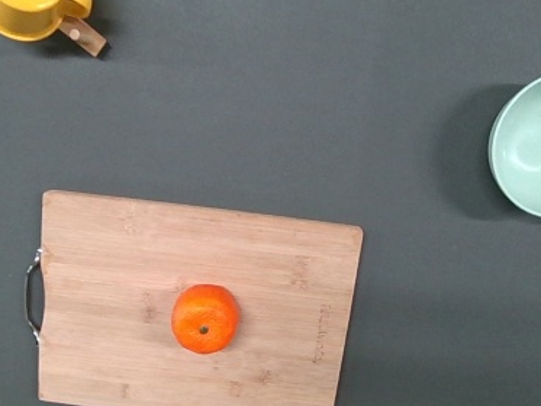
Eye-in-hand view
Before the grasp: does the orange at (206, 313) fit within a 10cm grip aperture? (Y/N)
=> Y
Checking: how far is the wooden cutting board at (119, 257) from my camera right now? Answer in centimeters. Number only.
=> 58.9
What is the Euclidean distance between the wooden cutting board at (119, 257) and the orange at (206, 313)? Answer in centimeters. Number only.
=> 11.7
